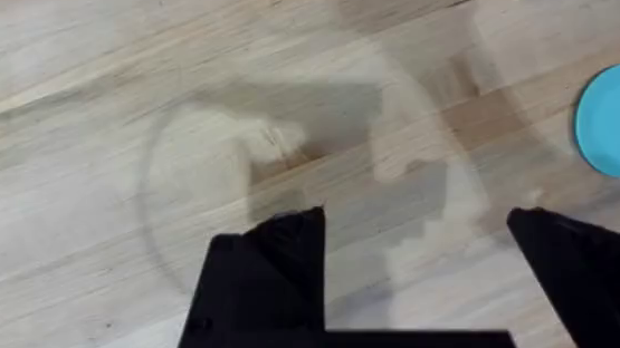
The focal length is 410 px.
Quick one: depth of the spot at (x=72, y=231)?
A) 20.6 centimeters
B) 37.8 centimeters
B) 37.8 centimeters
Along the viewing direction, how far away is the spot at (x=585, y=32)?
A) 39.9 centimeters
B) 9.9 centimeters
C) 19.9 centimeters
A) 39.9 centimeters
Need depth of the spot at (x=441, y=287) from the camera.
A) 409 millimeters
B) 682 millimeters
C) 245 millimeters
A) 409 millimeters
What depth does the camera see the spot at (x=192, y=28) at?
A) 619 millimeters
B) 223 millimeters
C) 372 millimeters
C) 372 millimeters
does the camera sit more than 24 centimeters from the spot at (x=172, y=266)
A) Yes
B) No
A) Yes
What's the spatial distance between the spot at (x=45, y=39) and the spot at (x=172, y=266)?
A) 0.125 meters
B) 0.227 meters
B) 0.227 meters
